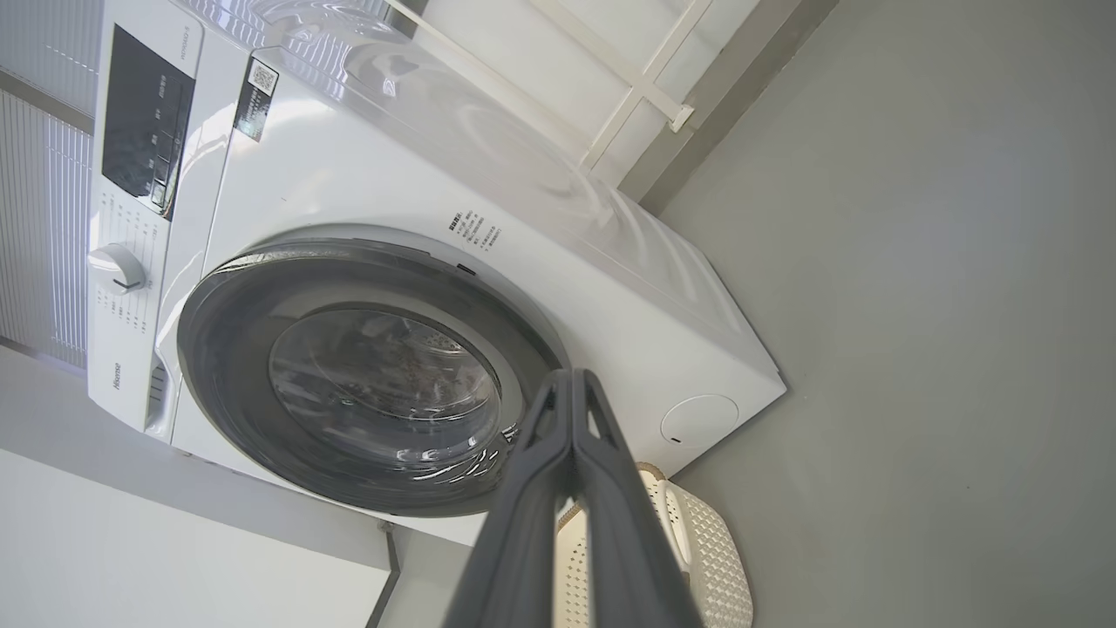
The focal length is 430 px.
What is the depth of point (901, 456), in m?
0.41
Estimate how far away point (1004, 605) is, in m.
0.30
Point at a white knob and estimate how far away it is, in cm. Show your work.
Pixel: (114, 264)
Edge pixels: (106, 246), (125, 293)
Apparent size = √((125 - 106)² + (293 - 246)²) = 51 px
True size ≈ 4.5 cm
Depth = focal length × true size / apparent size = 430 × 4.5 / 51 = 37.9 cm
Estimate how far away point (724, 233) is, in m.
0.86
